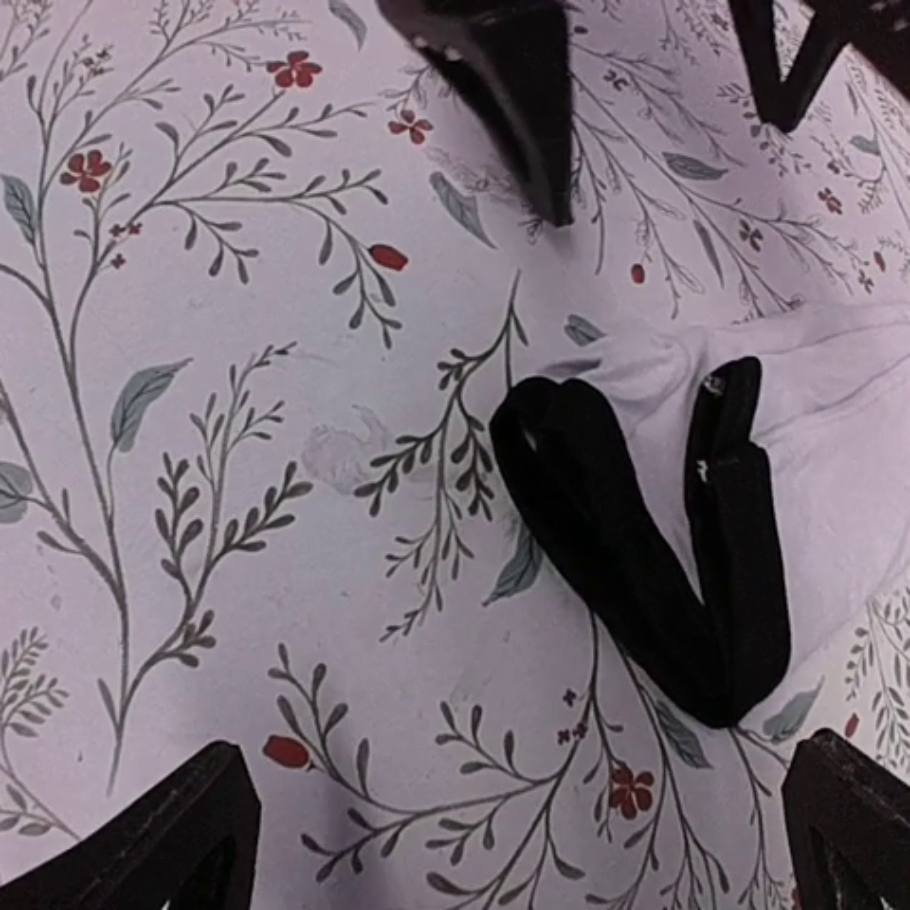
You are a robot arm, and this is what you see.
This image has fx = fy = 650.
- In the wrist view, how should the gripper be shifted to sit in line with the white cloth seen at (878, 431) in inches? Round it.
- Roughly 5 inches to the right and 0 inches up.
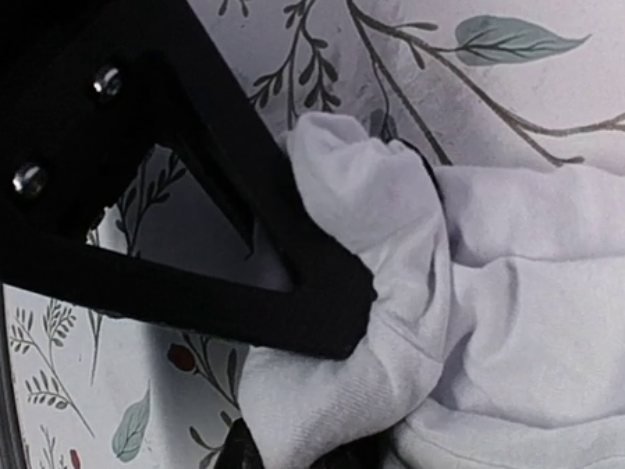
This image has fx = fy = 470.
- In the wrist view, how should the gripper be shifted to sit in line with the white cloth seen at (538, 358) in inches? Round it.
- Roughly 2 inches to the right and 1 inch up.
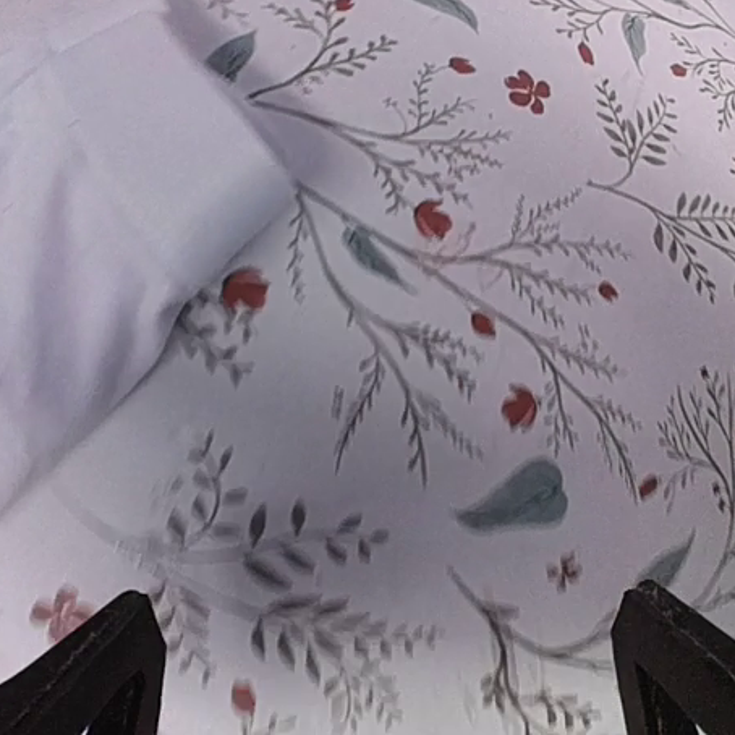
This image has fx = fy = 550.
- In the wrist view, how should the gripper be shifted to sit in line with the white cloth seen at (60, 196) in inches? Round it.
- Roughly 3 inches to the left and 3 inches up.
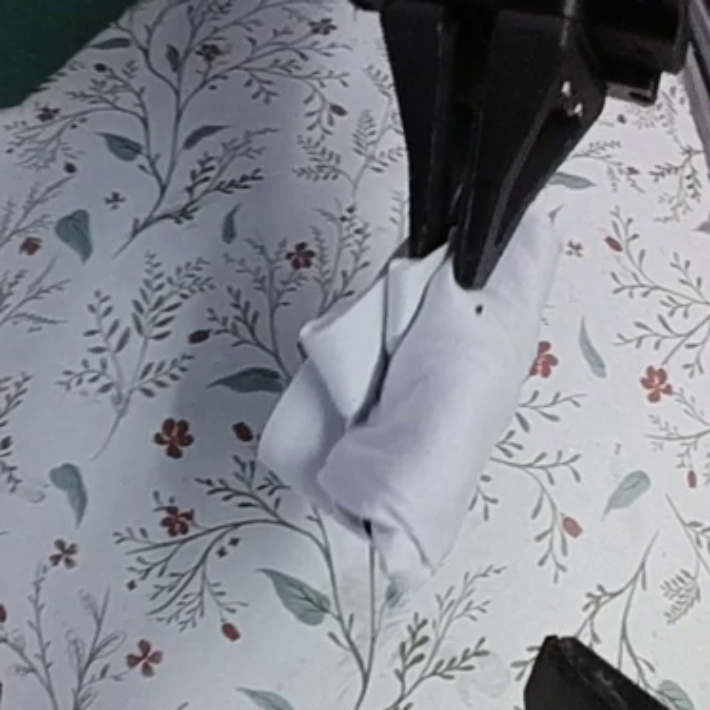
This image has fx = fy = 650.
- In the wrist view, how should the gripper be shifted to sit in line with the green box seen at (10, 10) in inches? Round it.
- Roughly 5 inches to the left and 5 inches up.
